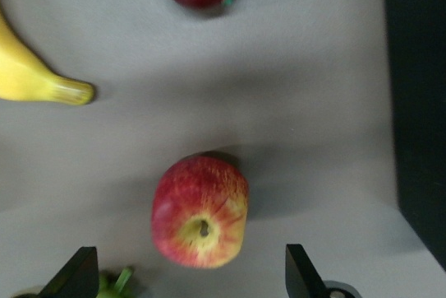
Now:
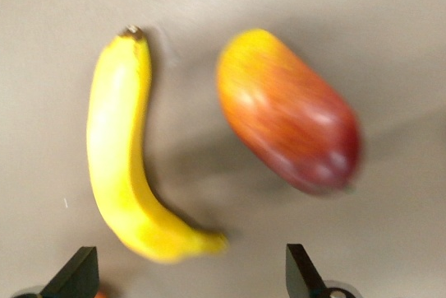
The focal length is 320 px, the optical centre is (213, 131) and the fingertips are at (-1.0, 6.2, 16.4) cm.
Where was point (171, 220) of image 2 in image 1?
[19, 48]
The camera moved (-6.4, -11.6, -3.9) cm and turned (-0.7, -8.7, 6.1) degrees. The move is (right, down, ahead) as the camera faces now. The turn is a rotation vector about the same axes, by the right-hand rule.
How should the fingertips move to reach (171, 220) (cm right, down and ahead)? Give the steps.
Same point in image 1: (19, 48)
Lens distortion: small
Corrected for the turn = (19, 48) rotated by (0.7, 8.7, -6.1) degrees = (73, 67)
Parallax in y = 67 - 220 = -153 px
Pixels from centre = 67 - 131 = -64 px
Depth = (focal length * move down - pixels from centre * move ahead) / parallax = (320 * (-11.6) - (-64) * (-3.9)) / (-153) = (-3712 - 249.6) / (-153) = -3961.6 / (-153) = 25.9 cm
Right of the camera = (x - centre x) * depth / focal length = (171 - 213) * 25.9 / 320 = -3.4 cm
Down from the camera = (y - centre y) * depth / focal length = (220 - 131) * 25.9 / 320 = 7.2 cm
Offset = (right, down, depth) - fingertips = (-3.4, 7.2, 25.9) - (-1.0, 6.2, 16.4) = (-2.4, 1.0, 9.5) cm
Between the fingers? no
